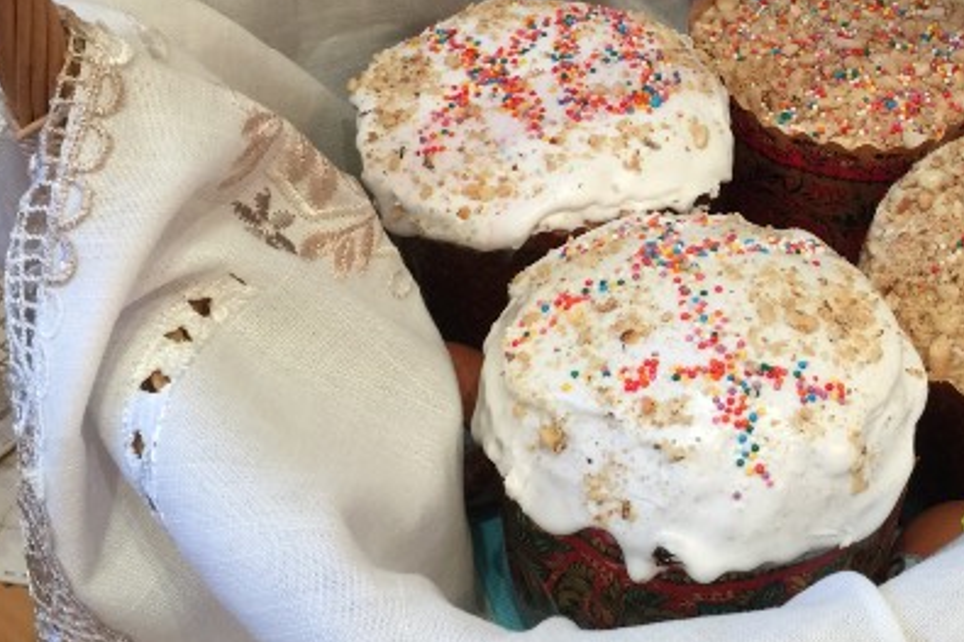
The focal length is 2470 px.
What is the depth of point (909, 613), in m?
0.579
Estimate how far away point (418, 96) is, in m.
0.770
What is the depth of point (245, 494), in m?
0.597
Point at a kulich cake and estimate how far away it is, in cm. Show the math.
Position in the image: (696, 418)
Endpoints: (496, 462), (916, 364)
Span in the image = √((916 − 496)² + (462 − 364)²) = 431 px
Physical span ≈ 11.6 cm
Distance = focal length × physical span / span in the image = 2470 × 11.6 / 431 = 66.5 cm
